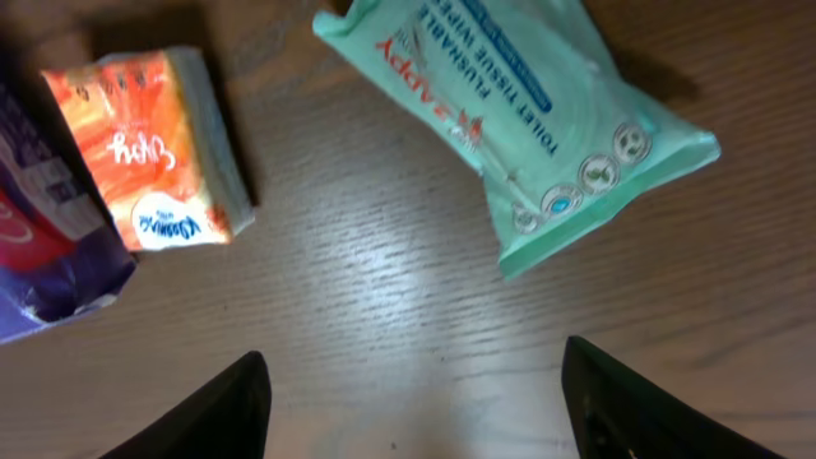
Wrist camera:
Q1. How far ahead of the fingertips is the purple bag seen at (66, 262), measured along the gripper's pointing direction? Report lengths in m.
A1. 0.081 meters

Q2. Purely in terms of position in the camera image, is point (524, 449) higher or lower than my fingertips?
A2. lower

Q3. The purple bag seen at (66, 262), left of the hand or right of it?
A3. left

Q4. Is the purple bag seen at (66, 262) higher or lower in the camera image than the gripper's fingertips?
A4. higher

